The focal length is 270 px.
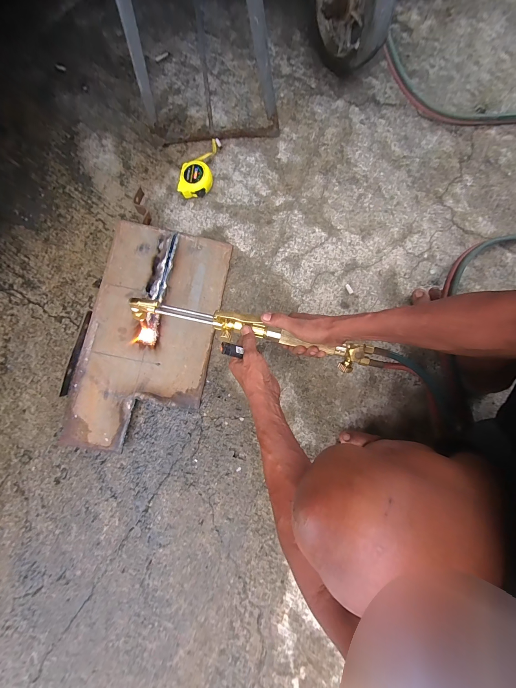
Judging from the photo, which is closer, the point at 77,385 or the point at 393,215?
the point at 77,385

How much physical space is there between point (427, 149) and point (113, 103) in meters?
0.786

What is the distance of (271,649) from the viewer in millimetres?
490

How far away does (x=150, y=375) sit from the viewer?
0.565 meters

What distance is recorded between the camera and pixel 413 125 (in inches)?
25.66

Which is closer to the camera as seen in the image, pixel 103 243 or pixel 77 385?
pixel 77 385

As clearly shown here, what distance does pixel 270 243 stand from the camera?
62.8cm

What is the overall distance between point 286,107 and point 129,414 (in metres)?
0.813

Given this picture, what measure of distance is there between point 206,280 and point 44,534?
60.4 cm

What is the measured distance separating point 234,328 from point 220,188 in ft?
1.256

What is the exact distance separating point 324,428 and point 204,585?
1.218ft

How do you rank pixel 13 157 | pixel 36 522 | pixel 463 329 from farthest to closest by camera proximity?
pixel 13 157 > pixel 36 522 > pixel 463 329

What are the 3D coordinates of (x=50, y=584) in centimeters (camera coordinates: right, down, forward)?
(-39.8, 46.1, 52.2)

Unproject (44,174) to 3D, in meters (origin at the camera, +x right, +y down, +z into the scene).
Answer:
(-0.525, -0.415, 0.670)

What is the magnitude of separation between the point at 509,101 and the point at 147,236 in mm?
892

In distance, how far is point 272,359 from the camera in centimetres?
58.9

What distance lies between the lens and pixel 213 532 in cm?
53.2

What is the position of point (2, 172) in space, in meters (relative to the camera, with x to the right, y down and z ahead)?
(-0.647, -0.434, 0.689)

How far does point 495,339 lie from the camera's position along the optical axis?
0.326m

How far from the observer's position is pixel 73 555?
0.530m

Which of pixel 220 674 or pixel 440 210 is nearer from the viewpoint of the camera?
pixel 220 674

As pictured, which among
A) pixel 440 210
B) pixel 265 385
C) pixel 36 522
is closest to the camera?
pixel 265 385

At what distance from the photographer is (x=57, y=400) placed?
58.2 centimetres
